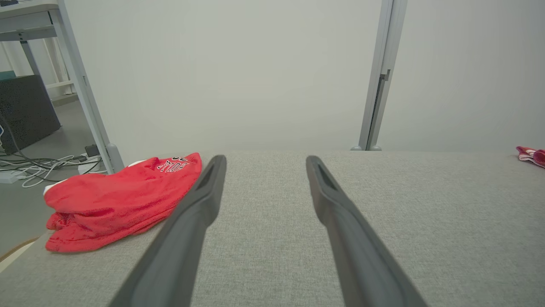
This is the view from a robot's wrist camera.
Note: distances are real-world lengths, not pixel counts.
- Between the spot at pixel (62, 87) and the spot at pixel (252, 28), how far is it? A rough figure will do. Reply in plain English.
- It's about 128 inches.
- Between the spot at pixel (472, 252) and the spot at pixel (133, 198), how far is it? A rough figure will do. Reply in plain English.
- It's about 16 inches.
- Between the spot at pixel (448, 243) and the spot at pixel (261, 268), how far is it? A rough figure will do. Reply in plain English.
- It's about 8 inches.
- Depth ordering question: the spot at pixel (472, 252) in front of the spot at pixel (133, 198) relative to the camera? Return a boolean.
- True
- distance from camera to the spot at pixel (448, 243)? A rough figure will do. Reply in plain English.
- The spot at pixel (448, 243) sits about 9 inches away.
